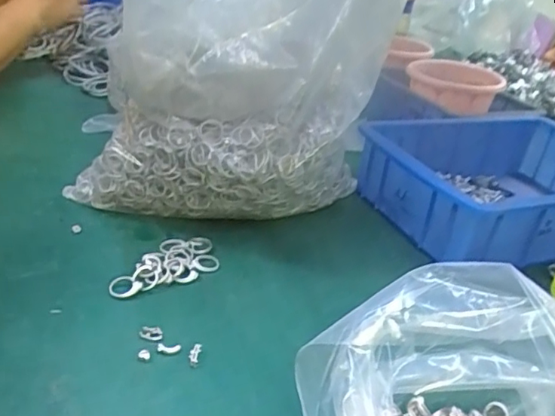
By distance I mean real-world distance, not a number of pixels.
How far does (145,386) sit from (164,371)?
1.9 centimetres

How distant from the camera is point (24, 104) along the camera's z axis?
2.380ft

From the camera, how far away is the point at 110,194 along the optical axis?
51.6 centimetres

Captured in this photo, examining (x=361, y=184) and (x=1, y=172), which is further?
(x=361, y=184)

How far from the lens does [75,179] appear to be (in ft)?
1.82

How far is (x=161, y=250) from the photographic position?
0.48 m

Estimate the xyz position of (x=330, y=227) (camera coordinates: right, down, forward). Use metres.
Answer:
(0.056, 0.020, 0.566)

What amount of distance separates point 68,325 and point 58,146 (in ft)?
1.02

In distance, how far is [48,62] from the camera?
91.8cm

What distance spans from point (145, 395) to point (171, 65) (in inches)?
9.94

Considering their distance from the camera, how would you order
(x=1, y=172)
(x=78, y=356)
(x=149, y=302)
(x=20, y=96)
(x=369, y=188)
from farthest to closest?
(x=20, y=96), (x=369, y=188), (x=1, y=172), (x=149, y=302), (x=78, y=356)

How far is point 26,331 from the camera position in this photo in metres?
0.38

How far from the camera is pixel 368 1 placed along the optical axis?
0.47 m

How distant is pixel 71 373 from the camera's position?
347 millimetres

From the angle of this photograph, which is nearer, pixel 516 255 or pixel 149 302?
pixel 149 302

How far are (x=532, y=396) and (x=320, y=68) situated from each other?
0.29 metres

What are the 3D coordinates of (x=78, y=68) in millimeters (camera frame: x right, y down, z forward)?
(-319, -224, 853)

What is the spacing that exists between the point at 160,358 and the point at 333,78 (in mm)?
272

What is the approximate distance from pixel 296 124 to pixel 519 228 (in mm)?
227

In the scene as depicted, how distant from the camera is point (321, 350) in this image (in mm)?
261

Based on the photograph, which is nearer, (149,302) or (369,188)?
(149,302)

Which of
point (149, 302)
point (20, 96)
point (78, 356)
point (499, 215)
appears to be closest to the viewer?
point (78, 356)

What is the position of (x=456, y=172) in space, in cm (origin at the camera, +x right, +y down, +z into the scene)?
(22.9, -4.5, 69.6)
